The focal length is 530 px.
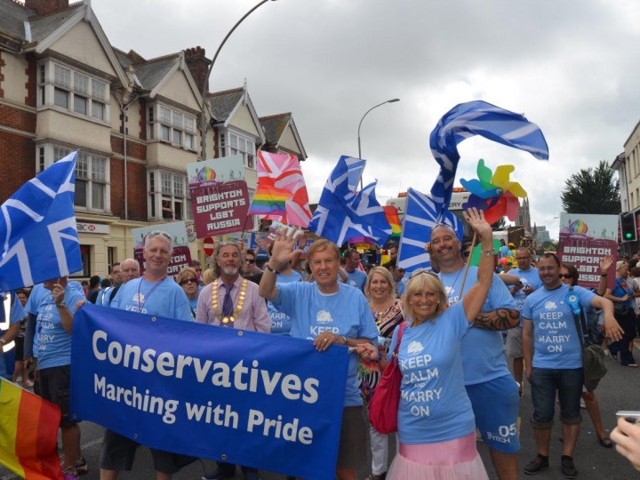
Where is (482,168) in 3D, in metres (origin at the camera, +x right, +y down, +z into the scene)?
(1.31, -0.58, 4.33)

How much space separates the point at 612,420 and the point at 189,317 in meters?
5.07

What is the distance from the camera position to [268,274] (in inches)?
136

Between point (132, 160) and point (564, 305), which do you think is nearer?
point (564, 305)

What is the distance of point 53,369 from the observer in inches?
179

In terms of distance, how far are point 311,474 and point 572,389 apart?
263 centimetres

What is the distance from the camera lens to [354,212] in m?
7.30

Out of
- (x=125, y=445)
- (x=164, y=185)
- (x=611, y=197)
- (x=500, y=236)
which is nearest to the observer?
(x=125, y=445)

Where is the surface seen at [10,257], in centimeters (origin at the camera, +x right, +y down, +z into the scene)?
(-241, 14, 414)

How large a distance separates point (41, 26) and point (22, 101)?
10.3ft

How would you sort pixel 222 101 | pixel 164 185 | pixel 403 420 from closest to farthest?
pixel 403 420 < pixel 164 185 < pixel 222 101

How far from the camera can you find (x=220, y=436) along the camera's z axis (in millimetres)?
3408

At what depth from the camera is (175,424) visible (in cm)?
352

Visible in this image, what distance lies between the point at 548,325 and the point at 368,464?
2093 mm

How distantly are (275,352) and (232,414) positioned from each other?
1.62ft

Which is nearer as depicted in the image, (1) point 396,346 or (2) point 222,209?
(1) point 396,346

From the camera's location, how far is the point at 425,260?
6.51 m

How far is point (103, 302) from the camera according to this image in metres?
5.33

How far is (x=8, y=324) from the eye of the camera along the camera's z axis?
4716 millimetres

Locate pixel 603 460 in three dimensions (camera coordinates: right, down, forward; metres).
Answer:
(2.59, 2.02, 4.90)

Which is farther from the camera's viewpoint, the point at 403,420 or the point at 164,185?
the point at 164,185

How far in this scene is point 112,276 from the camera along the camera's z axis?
8.81 m

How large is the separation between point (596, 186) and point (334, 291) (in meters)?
63.2
